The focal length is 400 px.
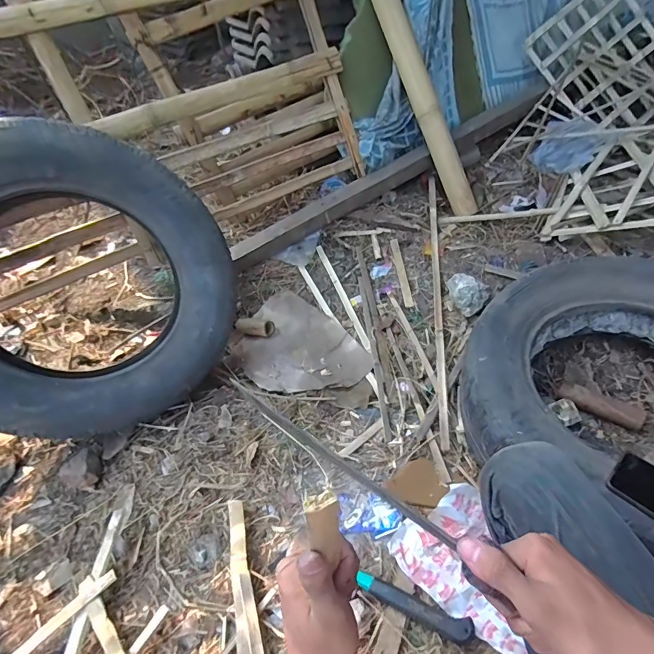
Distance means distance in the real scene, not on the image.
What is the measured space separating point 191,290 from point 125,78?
5.443 ft

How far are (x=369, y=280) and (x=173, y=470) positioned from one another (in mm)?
688

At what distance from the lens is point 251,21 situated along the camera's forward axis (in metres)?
1.320

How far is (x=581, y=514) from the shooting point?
1.250 feet

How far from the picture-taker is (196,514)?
79.6cm

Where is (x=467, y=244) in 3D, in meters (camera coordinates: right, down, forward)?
(0.421, -0.240, 1.178)

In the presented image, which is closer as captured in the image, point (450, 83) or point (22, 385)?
point (22, 385)

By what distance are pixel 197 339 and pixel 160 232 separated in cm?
23.5

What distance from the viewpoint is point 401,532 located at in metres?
0.693

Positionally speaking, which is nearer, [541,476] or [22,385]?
[541,476]

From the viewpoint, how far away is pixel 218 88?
1.063 meters

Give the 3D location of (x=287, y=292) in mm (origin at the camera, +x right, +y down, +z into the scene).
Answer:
(-107, -93, 1196)

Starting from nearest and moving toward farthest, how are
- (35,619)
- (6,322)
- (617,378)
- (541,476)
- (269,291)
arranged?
1. (541,476)
2. (35,619)
3. (617,378)
4. (269,291)
5. (6,322)

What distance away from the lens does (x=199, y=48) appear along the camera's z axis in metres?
2.449

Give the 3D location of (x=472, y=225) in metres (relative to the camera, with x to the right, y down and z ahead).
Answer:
(0.462, -0.315, 1.254)

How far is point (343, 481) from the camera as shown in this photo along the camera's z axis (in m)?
0.811

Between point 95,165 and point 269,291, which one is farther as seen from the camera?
point 269,291

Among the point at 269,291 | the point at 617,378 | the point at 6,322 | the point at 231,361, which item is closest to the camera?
the point at 617,378

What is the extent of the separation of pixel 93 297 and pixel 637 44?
2127mm

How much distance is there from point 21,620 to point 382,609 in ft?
2.027

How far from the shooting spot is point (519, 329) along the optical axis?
770 mm

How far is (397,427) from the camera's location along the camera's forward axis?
873mm

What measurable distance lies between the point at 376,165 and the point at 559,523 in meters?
1.177
